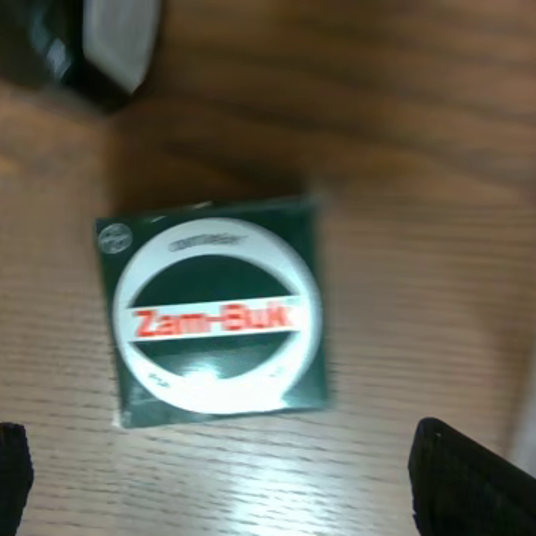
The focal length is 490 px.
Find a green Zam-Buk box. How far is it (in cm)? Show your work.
Location: (209, 266)
Edges: (111, 323), (321, 301)
Span in pixels = √((321 - 111)² + (323 - 301)²) = 211 px
Actual span ≈ 6.0 cm
Distance = focal length × actual span / span in pixels = 490 × 6.0 / 211 = 13.9 cm
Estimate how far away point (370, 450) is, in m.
0.172
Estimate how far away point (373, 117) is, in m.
0.154
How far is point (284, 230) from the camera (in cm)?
13.5
